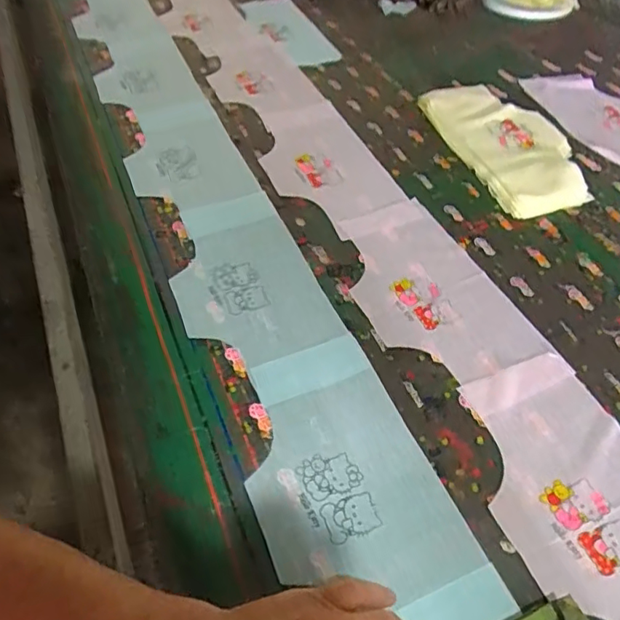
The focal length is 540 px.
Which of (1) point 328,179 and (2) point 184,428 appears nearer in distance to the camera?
(2) point 184,428

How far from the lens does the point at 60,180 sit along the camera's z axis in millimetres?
828

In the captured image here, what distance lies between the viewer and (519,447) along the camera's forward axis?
528mm

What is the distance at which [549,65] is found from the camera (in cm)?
108.2

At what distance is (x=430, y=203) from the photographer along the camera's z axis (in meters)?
0.787

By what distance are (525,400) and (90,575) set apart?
1.398 ft

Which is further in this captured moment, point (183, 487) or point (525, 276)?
point (525, 276)

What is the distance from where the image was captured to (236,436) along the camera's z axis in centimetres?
54.0

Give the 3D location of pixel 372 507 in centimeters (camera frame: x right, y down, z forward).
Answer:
(5.7, 18.0, 49.5)

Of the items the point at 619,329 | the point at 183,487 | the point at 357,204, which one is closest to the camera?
the point at 183,487

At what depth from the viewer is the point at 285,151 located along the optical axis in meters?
0.873

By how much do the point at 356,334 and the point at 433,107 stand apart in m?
0.516

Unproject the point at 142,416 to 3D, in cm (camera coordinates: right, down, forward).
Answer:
(-17.4, 11.0, 56.3)

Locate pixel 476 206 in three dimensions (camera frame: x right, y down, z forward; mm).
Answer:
(238, -148, 777)

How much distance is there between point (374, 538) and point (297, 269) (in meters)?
0.340

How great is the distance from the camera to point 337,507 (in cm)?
49.3

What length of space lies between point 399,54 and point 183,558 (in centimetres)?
113.4

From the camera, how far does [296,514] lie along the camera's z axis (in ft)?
1.599

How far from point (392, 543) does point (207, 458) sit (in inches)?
7.41

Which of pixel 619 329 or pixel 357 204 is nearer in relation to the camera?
pixel 619 329

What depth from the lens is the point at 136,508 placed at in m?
0.507

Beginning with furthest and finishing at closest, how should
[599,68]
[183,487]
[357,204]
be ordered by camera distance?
[599,68]
[357,204]
[183,487]

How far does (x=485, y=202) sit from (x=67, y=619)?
693 mm
